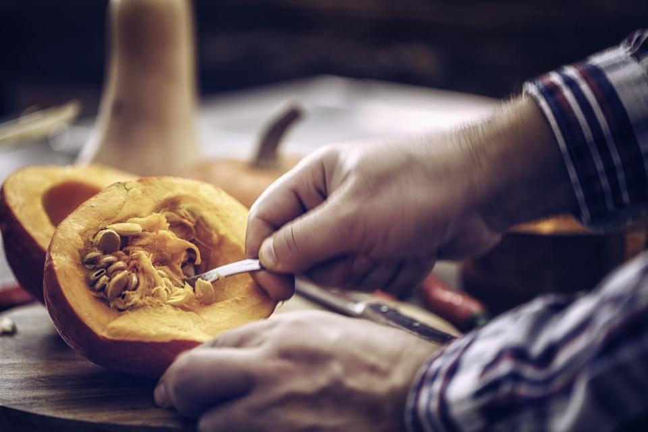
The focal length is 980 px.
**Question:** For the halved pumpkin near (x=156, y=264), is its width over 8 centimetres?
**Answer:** yes

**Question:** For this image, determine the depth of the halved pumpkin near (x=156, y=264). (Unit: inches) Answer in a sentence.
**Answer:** The estimated depth of the halved pumpkin near (x=156, y=264) from the camera is 24.2 inches.

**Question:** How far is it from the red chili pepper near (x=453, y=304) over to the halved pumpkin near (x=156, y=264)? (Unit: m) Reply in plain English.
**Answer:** Straight-line distance, the red chili pepper near (x=453, y=304) to the halved pumpkin near (x=156, y=264): 0.273 metres.

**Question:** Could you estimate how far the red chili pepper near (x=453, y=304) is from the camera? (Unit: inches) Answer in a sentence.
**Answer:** The depth of the red chili pepper near (x=453, y=304) is 30.9 inches.

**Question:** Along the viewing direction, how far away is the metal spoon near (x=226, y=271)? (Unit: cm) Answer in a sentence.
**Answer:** From where the picture was taken, the metal spoon near (x=226, y=271) is about 60.5 centimetres away.

